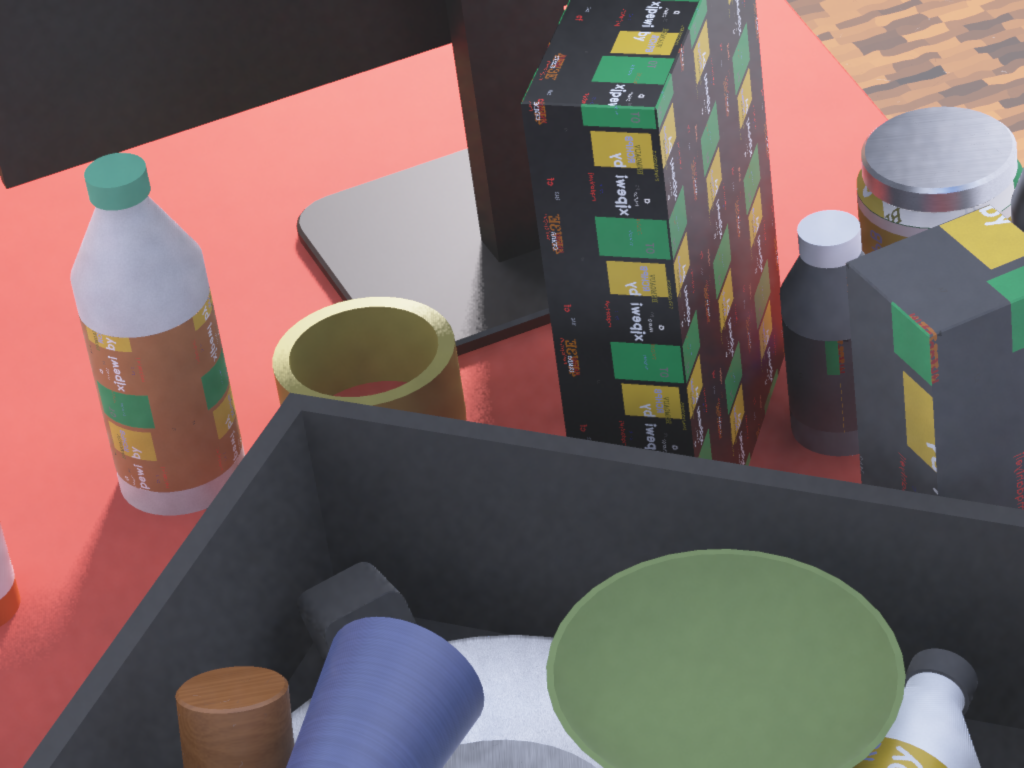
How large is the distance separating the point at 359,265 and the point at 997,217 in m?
0.463

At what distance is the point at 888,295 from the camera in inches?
56.77

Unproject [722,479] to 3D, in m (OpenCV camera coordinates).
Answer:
(0.092, 0.042, 1.478)

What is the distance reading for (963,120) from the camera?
1712 millimetres

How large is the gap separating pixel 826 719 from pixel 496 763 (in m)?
0.183

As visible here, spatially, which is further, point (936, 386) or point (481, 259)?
point (481, 259)

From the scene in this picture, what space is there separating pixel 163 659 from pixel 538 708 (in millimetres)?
180

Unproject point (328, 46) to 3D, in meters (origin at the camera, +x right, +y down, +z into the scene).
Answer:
(-0.094, -0.173, 1.739)

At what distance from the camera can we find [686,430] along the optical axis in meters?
1.548

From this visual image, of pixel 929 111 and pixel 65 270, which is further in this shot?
pixel 65 270

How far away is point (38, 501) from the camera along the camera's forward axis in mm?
1719

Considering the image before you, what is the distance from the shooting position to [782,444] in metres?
1.685

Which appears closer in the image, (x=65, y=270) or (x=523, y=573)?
(x=523, y=573)

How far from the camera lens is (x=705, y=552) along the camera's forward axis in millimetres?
1446

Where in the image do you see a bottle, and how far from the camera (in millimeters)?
(153, 346), 1634 millimeters

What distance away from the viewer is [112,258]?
5.305ft

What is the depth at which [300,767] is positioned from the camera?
1.361m

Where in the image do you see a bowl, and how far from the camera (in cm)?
(725, 666), 142.4 cm

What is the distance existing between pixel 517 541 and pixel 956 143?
1.071 feet
